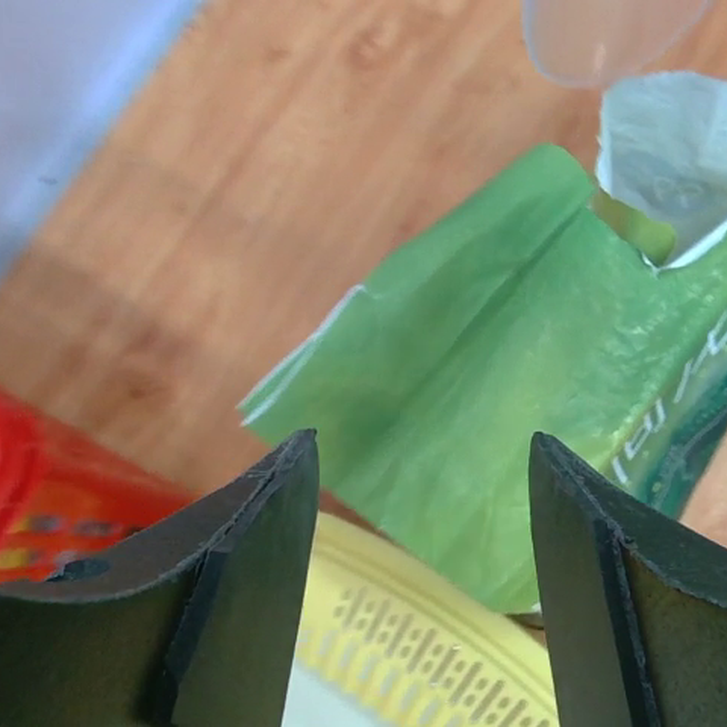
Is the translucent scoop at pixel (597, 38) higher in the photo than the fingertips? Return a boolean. true
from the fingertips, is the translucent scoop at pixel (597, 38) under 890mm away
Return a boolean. true
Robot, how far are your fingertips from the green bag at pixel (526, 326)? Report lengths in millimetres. 70
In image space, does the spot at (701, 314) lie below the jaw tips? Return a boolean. false
